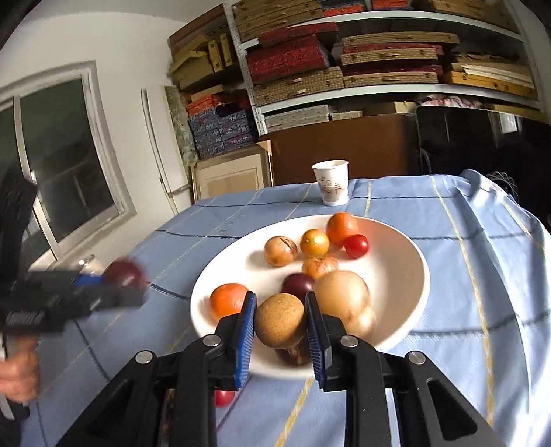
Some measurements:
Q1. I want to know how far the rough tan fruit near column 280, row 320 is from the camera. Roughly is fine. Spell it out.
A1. Ten centimetres.

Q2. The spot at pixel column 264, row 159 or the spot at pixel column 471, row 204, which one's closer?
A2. The spot at pixel column 471, row 204.

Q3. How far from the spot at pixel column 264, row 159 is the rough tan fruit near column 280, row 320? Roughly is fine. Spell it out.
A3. One hundred thirty-one centimetres.

